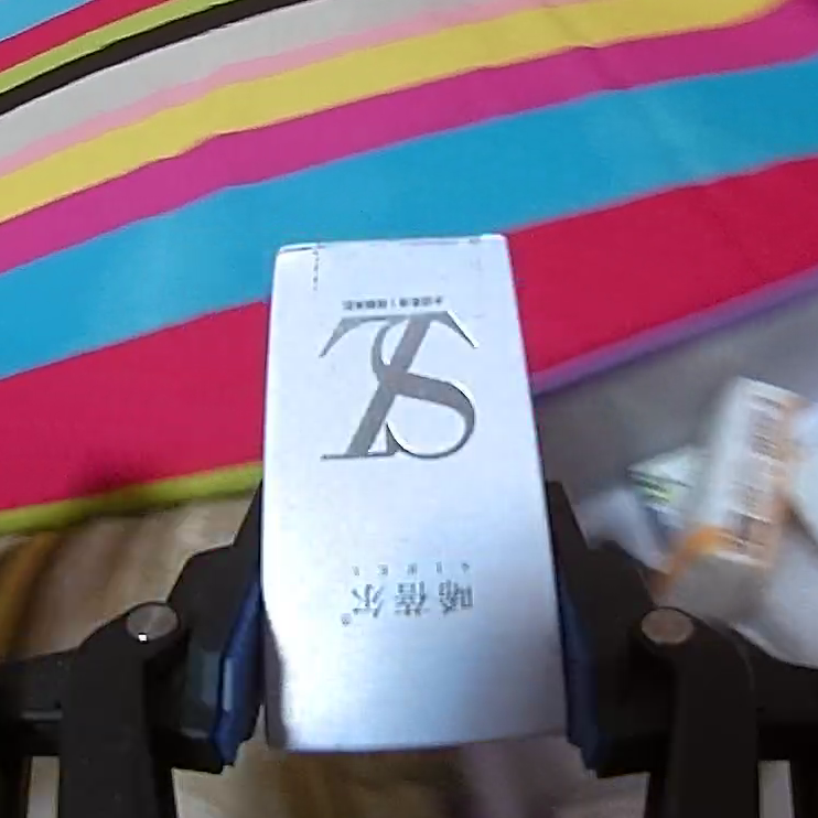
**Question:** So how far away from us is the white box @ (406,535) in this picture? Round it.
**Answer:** about 9 cm

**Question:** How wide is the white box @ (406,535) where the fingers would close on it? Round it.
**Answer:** about 4 cm

